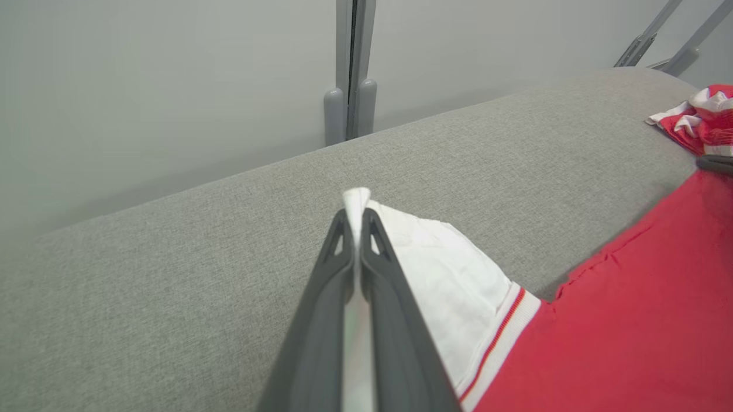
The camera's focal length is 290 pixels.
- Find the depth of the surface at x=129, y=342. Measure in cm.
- Depth: 17.6cm.
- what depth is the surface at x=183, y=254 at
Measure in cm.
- Around 21.5cm.
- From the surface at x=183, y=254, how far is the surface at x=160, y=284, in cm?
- I get 2.6cm.
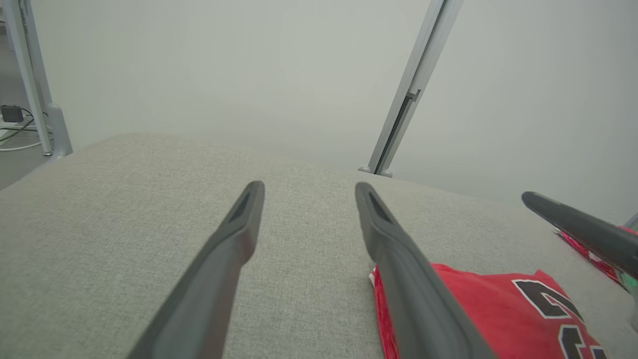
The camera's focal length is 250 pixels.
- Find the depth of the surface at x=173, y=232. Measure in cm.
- Depth: 24.7cm.
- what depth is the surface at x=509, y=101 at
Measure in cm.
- Around 67.0cm.
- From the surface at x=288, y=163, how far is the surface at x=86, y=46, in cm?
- I get 68.6cm.
